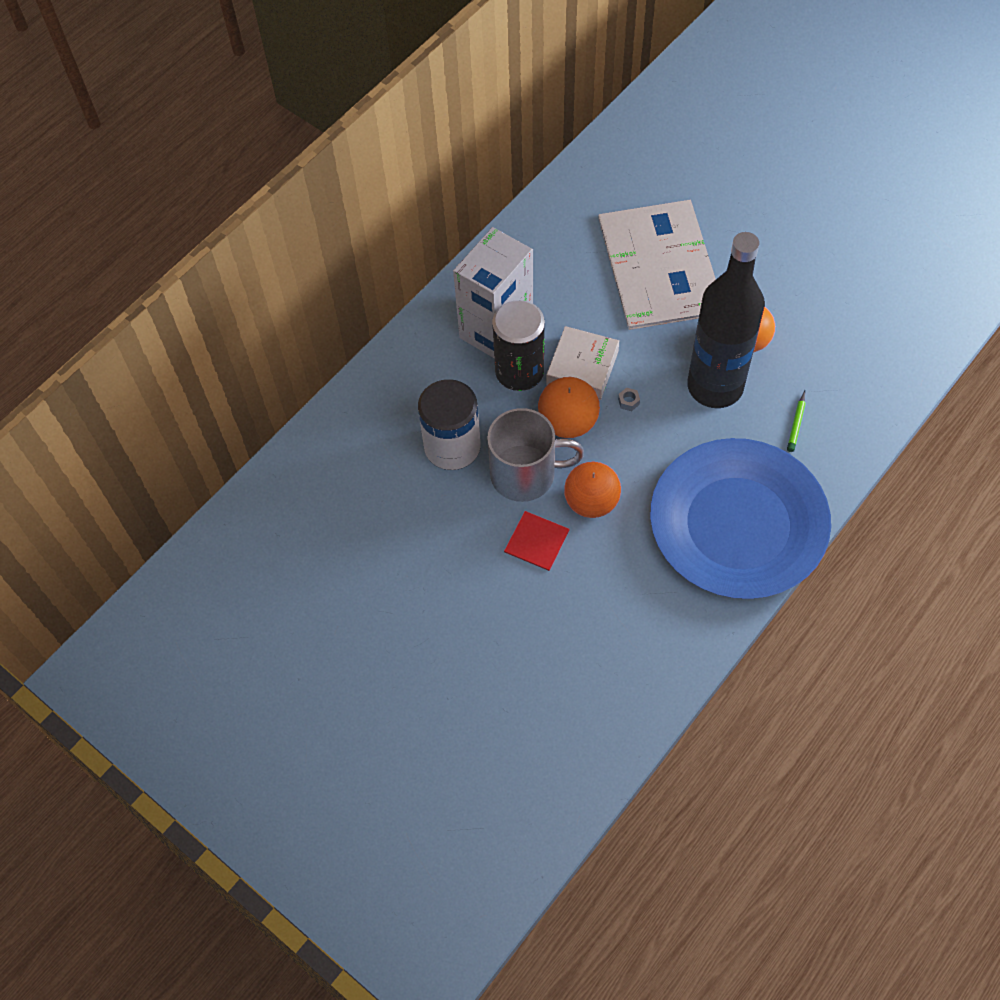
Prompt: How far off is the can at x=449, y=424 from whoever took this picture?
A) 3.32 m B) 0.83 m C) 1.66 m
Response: C

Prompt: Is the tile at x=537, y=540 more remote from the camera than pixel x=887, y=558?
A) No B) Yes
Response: A

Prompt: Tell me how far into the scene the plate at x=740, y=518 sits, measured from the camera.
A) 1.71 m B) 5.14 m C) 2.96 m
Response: A

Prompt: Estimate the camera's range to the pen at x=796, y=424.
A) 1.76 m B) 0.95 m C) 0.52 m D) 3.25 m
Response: A

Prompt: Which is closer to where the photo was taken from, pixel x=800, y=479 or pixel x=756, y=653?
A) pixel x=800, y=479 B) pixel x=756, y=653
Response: A

